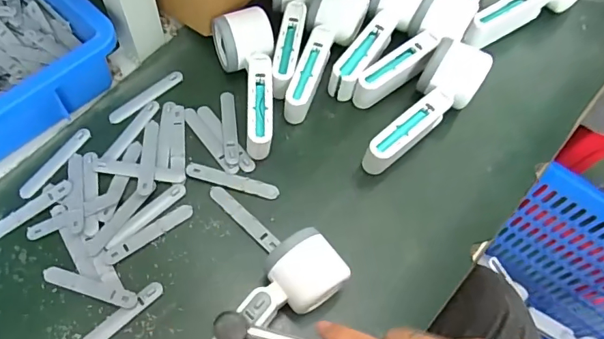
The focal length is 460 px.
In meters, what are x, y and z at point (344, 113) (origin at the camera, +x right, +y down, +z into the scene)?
(0.044, -0.059, 0.519)

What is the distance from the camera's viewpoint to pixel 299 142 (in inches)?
19.49

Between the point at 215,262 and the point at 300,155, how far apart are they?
0.145m

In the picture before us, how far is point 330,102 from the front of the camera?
52.4 centimetres

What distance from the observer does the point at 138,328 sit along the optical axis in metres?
0.385

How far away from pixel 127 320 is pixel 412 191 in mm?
301

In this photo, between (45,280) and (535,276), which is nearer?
(45,280)

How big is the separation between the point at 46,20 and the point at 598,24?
2.071ft

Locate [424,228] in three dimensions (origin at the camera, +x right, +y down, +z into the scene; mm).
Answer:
(113, 58, 455)

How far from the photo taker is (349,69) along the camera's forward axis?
499 millimetres

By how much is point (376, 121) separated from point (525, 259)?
0.778 m

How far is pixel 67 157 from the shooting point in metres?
0.457

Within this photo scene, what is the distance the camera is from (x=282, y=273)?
0.380 meters

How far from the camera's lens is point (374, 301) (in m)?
0.418

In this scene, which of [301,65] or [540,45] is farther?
[540,45]

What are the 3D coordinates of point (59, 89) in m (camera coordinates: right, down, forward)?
(-0.241, -0.080, 0.435)

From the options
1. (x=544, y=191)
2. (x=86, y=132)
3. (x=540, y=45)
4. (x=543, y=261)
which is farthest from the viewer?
(x=543, y=261)

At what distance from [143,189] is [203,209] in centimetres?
6.2

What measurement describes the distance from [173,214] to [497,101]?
1.214ft

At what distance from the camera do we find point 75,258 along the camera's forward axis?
15.99 inches

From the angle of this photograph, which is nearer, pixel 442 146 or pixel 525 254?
pixel 442 146

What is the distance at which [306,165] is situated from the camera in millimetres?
482

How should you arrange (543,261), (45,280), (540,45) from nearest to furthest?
(45,280) → (540,45) → (543,261)
